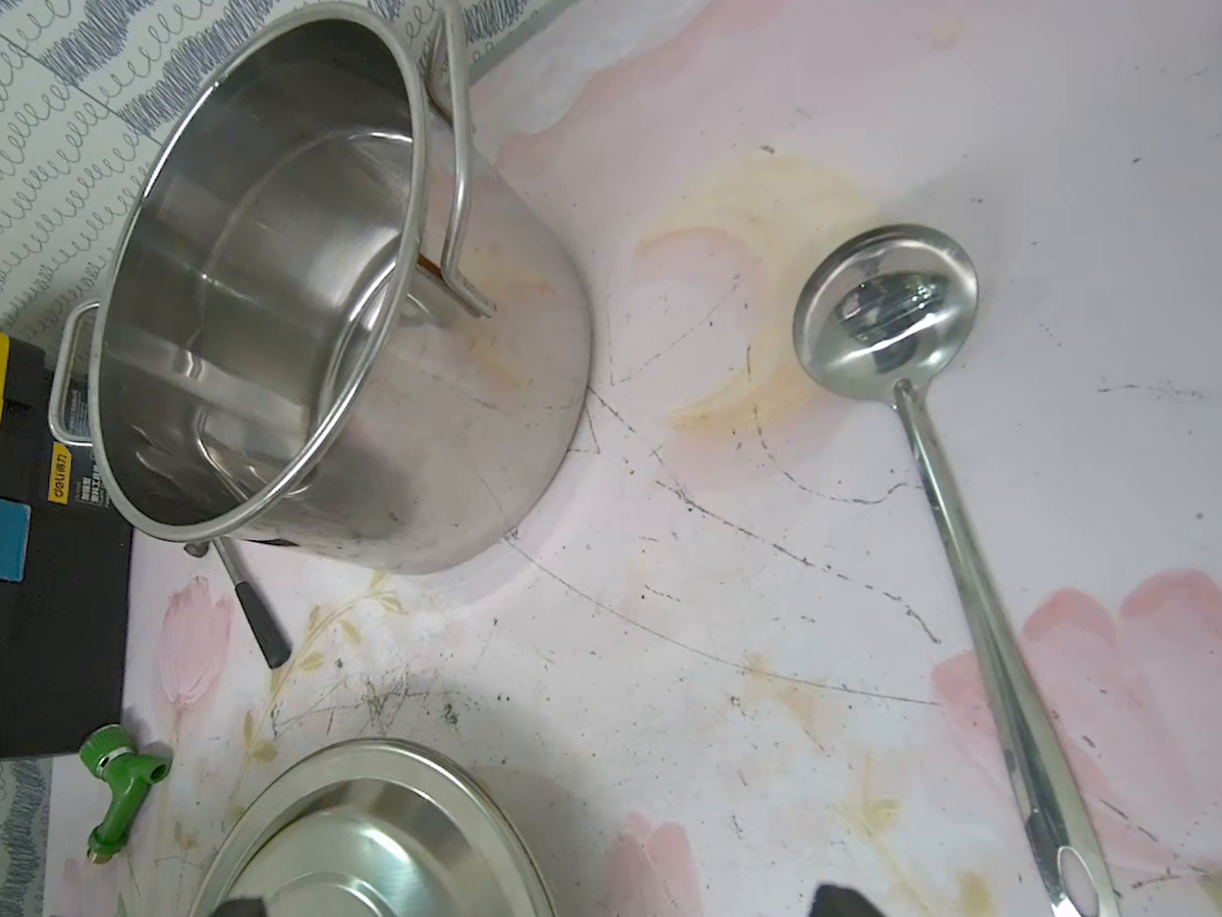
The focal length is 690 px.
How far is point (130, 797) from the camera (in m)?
0.584
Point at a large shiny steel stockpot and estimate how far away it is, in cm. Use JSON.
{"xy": [272, 389], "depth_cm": 51.5}
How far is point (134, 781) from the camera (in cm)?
57.9
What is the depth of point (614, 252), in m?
0.425
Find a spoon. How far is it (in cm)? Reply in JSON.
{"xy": [883, 321], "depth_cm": 29.7}
